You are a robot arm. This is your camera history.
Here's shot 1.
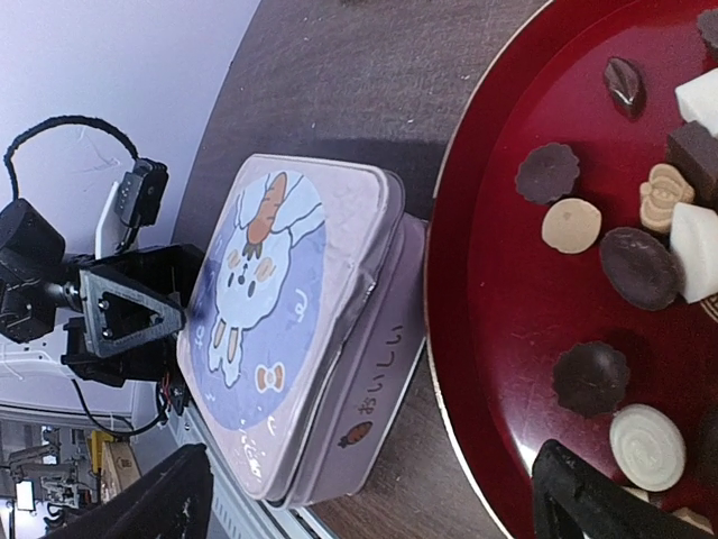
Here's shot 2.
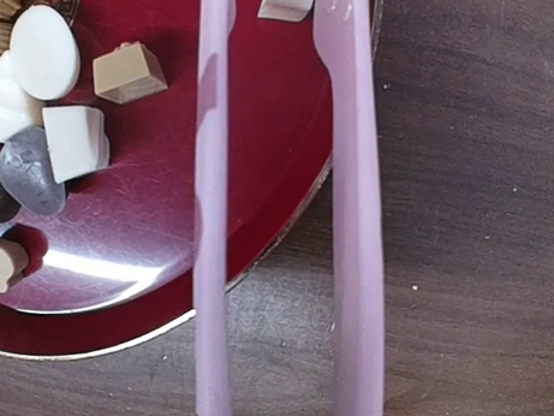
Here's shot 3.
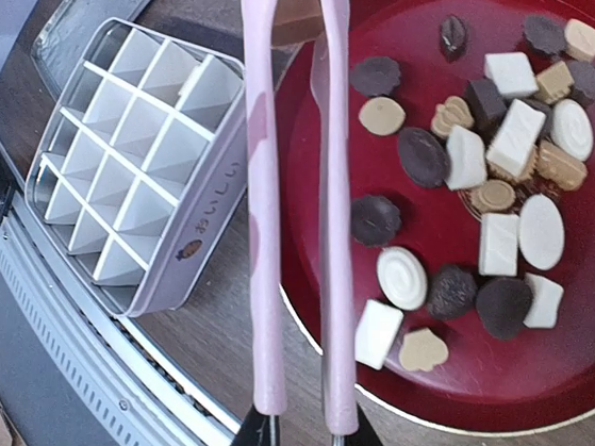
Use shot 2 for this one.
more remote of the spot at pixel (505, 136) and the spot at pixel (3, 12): spot at pixel (505, 136)
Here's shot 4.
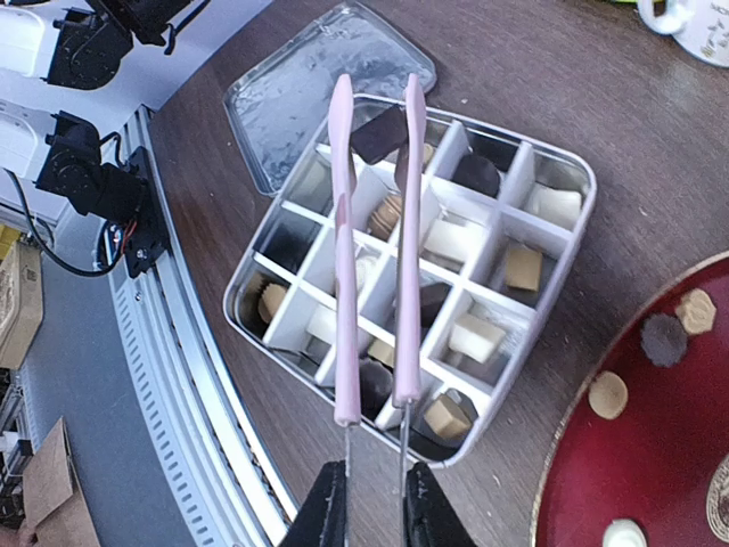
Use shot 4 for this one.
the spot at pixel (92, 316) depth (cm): 41.0
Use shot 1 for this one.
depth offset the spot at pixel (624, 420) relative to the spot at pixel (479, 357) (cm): -6.3
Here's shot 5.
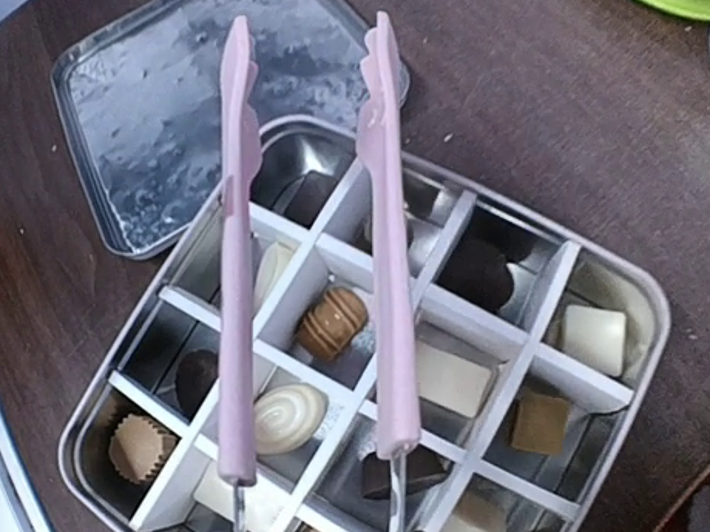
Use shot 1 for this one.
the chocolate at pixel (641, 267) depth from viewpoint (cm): 11.3
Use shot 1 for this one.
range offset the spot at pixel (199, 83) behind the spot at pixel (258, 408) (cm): 43.3
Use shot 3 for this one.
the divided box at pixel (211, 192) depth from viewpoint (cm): 21.7
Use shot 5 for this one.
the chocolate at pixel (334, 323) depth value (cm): 22.0
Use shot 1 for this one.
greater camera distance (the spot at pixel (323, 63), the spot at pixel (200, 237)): spot at pixel (200, 237)
